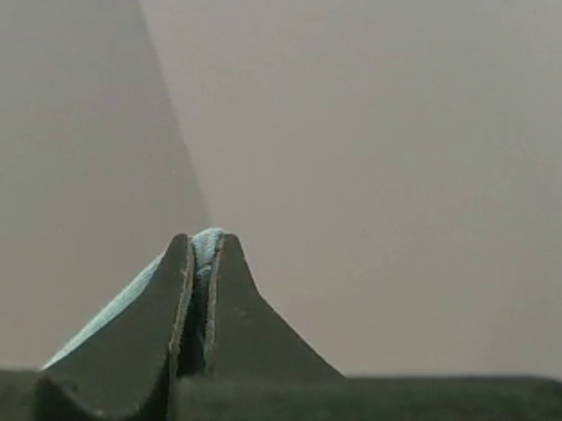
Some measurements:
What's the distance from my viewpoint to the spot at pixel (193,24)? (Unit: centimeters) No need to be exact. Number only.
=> 62
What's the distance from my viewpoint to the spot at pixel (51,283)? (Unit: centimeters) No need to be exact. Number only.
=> 76
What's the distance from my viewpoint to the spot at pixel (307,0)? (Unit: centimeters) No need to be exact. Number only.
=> 47
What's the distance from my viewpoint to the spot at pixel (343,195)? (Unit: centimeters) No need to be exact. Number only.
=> 57
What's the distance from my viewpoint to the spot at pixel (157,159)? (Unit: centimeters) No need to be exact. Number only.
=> 77
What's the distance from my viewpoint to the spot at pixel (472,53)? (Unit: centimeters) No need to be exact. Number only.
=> 39
